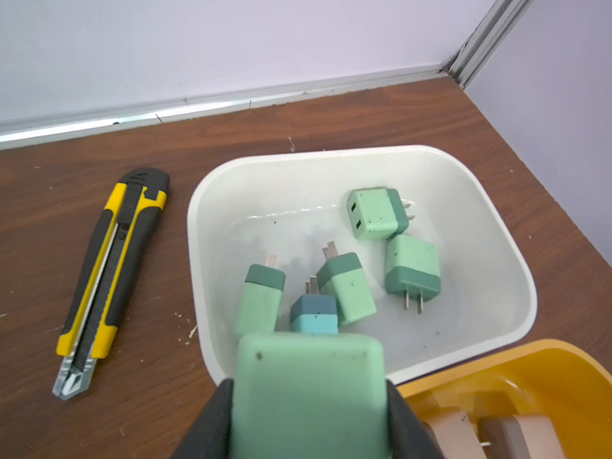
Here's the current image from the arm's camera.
Measured across, the yellow-black utility knife comes to 3.7 centimetres.
Comparing the white bin with the mint green plug, the object at greater depth is the white bin.
Measured from the camera, the yellow-black utility knife is 21.8 centimetres away.
